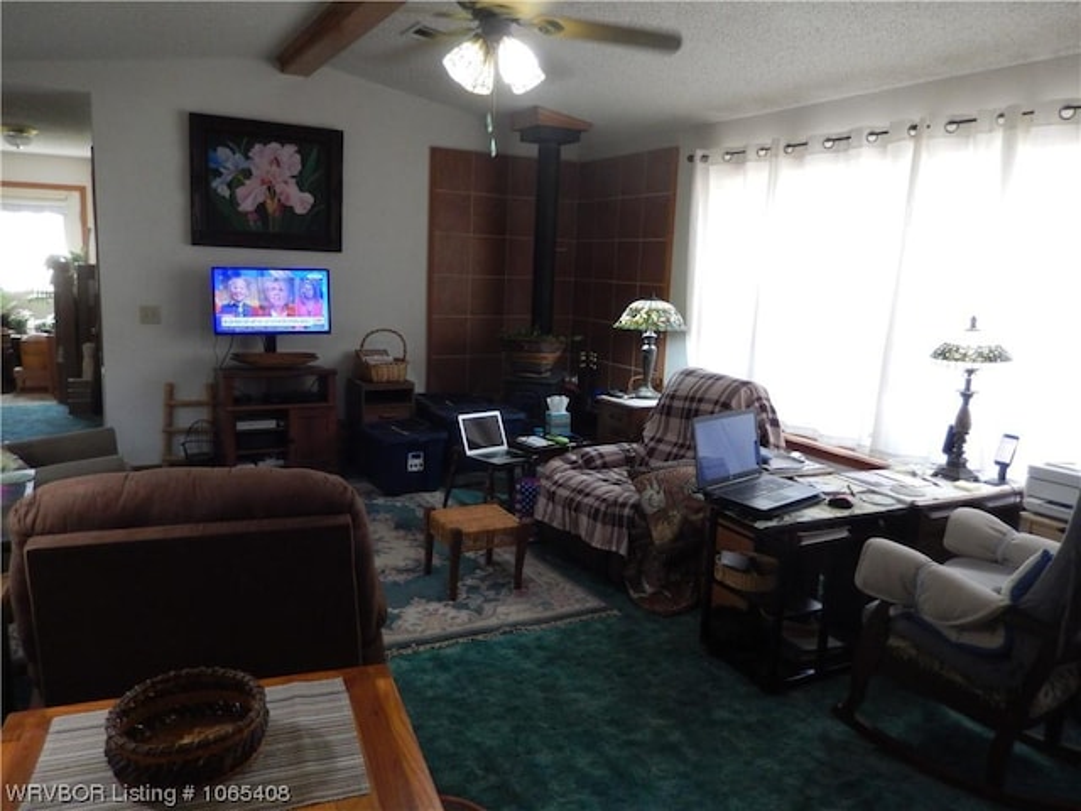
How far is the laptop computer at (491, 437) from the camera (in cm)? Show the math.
Opposite edges: (457, 416), (518, 460)
True span ≈ 39.2 cm
Span in the image = √((518 - 457)² + (460 - 416)²) = 75 px
Focal length ≈ 780 px
Distance = focal length × true span / span in the image = 780 × 39.2 / 75 = 407.7 cm
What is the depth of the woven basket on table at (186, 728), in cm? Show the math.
Opposite edges: (104, 728), (267, 728)
True span ≈ 26.8 cm
Span in the image = 267 - 104 = 163 px
Distance = focal length × true span / span in the image = 780 × 26.8 / 163 = 128.2 cm
